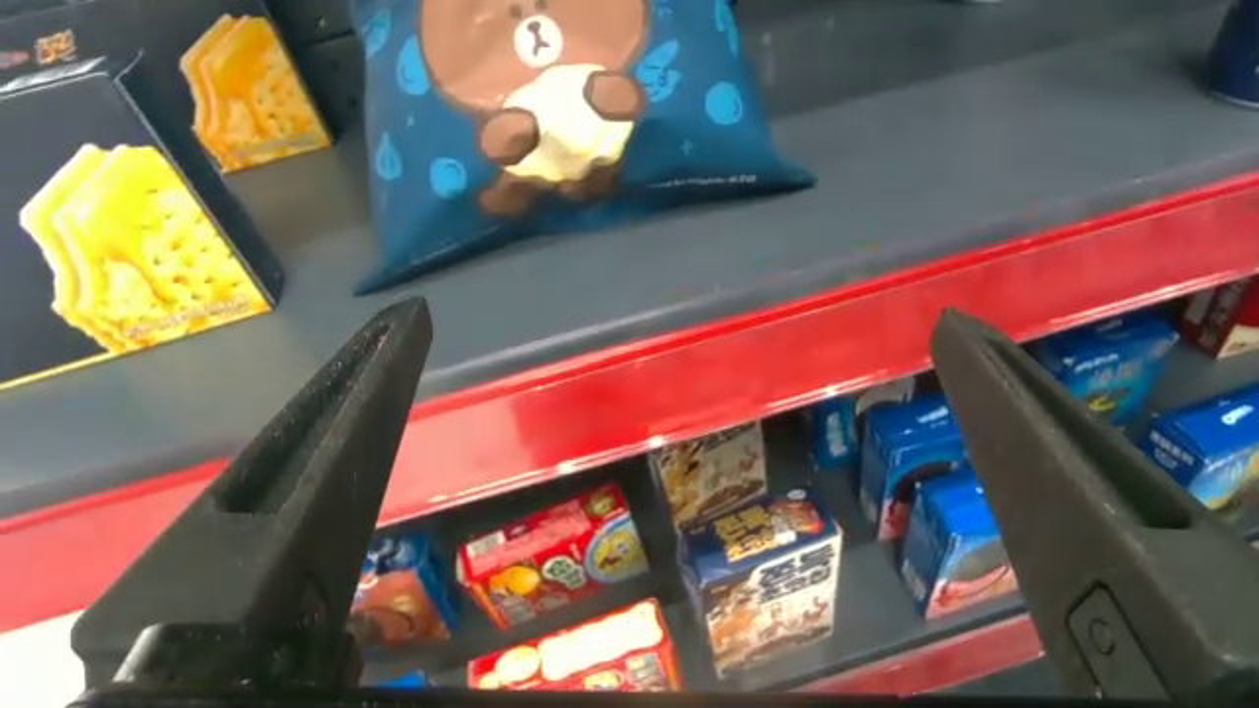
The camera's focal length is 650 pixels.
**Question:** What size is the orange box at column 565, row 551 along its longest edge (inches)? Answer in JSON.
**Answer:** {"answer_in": 6.0}

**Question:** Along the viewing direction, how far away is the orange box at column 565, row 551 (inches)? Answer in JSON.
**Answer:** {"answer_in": 22.3}

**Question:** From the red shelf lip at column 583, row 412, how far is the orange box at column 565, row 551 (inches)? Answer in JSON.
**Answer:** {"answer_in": 14.0}

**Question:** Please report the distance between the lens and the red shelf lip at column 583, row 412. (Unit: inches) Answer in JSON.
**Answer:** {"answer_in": 9.7}

